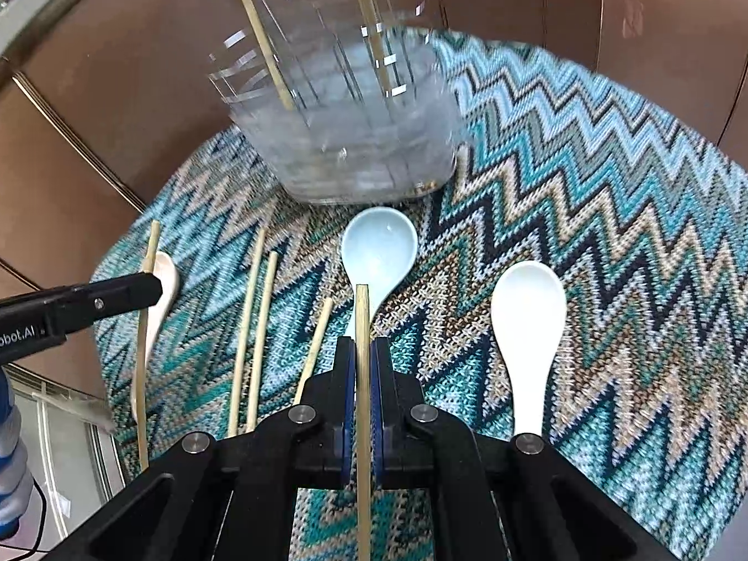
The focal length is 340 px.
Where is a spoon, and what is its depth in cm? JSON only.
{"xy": [380, 243], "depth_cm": 21.4}
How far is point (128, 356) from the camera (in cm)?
25.4
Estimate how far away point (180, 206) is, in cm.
33.5
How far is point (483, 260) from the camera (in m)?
0.205
